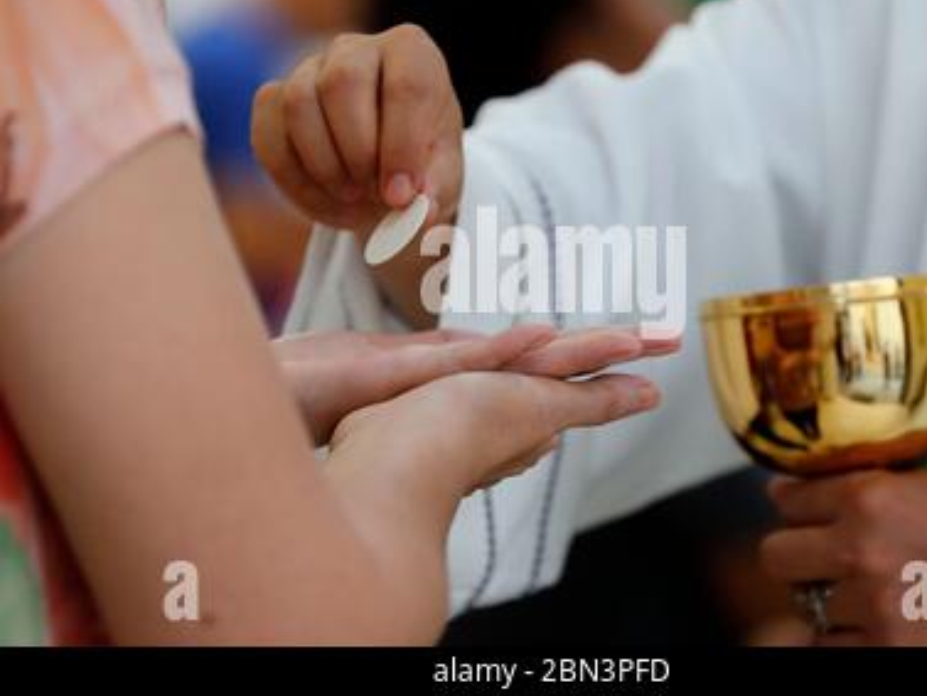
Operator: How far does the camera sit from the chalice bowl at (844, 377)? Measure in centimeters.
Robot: I'd say 114.9 cm.
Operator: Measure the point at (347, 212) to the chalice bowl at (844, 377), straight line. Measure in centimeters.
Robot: Looks like 23.0 cm.
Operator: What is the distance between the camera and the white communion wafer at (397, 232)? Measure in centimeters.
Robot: Maybe 106.7 cm.
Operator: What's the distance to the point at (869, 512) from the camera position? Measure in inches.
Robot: It's roughly 47.5 in from the lens.
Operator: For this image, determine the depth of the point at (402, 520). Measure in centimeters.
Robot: Close to 86.0 cm.
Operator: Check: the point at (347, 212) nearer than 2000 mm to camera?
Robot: yes
